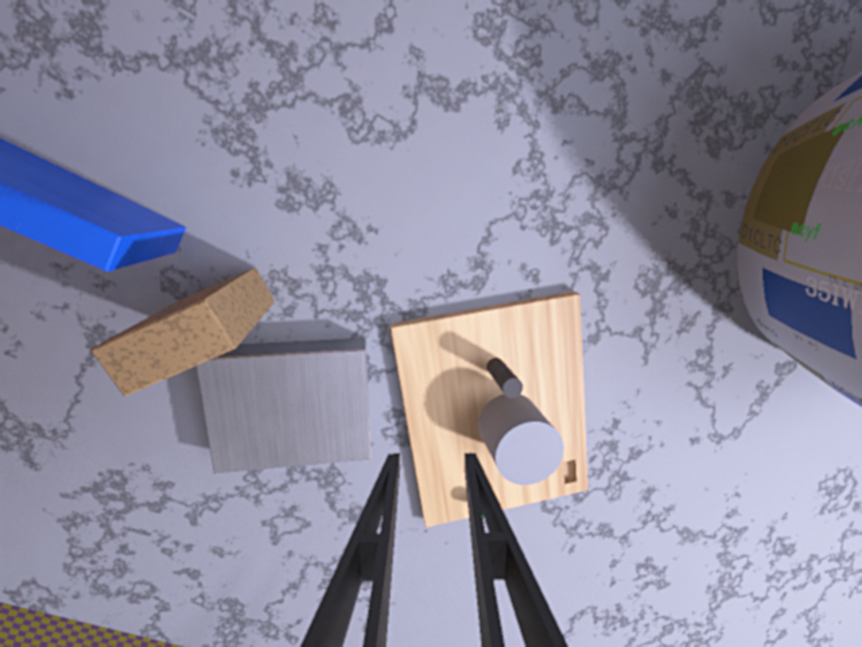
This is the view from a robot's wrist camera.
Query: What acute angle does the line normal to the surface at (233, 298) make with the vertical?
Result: 90 degrees
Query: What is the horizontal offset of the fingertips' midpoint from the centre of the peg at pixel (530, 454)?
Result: 3.6 inches
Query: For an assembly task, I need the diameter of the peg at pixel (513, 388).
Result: 0.4 inches
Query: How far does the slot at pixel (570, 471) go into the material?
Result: 0.2 inches
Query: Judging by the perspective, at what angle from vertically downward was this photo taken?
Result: 18 degrees
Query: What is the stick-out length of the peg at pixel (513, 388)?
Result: 1.2 inches
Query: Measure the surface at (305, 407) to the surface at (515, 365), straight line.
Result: 4.5 inches
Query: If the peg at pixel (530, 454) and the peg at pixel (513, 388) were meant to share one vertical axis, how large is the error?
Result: 1.4 inches
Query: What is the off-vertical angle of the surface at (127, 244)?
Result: 0 degrees
